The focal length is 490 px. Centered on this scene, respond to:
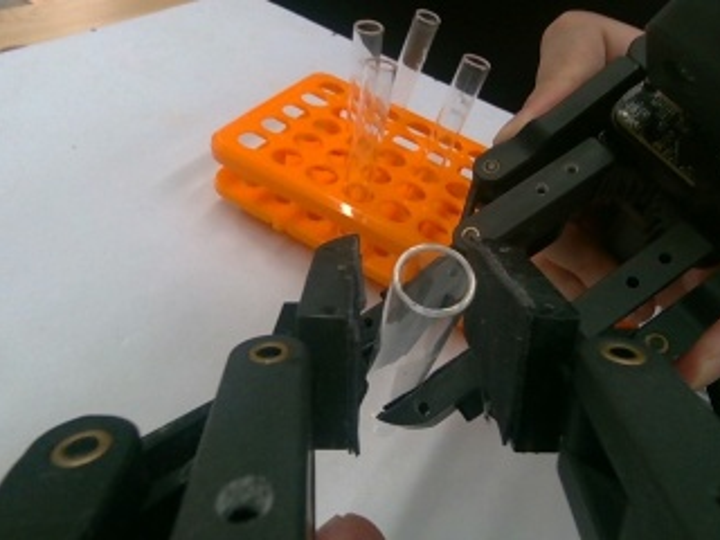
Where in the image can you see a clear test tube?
[428, 304]

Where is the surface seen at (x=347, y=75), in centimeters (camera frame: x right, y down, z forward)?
(-1.2, -18.3, 45.8)

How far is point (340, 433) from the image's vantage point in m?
0.080

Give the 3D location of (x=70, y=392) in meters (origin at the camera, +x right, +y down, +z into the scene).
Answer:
(-0.121, 0.052, 0.205)

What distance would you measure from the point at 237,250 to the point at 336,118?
105 millimetres

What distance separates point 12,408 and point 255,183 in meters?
0.161

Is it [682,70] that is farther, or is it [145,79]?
[145,79]

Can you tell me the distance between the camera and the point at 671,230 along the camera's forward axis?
0.122 metres

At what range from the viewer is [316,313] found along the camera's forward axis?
7.7 cm

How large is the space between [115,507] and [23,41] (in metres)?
0.494

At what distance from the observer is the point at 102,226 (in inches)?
10.65

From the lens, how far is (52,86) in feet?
1.136

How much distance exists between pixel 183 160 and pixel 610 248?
0.861ft

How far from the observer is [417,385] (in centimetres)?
12.1

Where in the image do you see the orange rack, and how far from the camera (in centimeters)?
[316, 169], 27.2 centimeters

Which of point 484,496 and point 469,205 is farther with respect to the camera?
point 484,496

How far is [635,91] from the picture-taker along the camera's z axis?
0.421 ft

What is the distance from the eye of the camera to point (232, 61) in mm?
427

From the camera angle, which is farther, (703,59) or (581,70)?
(581,70)
